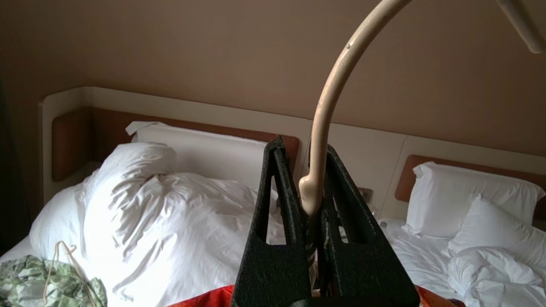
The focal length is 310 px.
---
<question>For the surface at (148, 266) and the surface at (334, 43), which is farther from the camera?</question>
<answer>surface at (334, 43)</answer>
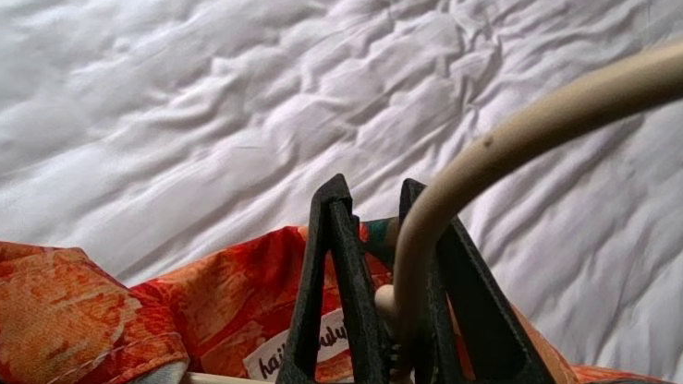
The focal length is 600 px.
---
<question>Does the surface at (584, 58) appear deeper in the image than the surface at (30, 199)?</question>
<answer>Yep</answer>
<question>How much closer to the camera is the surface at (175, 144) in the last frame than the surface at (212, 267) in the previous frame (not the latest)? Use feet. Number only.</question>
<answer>1.4</answer>
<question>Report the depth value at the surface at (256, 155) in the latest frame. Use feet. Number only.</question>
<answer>1.8</answer>
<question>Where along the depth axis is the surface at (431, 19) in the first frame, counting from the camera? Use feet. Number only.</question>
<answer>4.9</answer>
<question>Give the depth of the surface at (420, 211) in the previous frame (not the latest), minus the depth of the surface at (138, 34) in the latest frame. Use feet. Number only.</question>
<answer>3.9</answer>
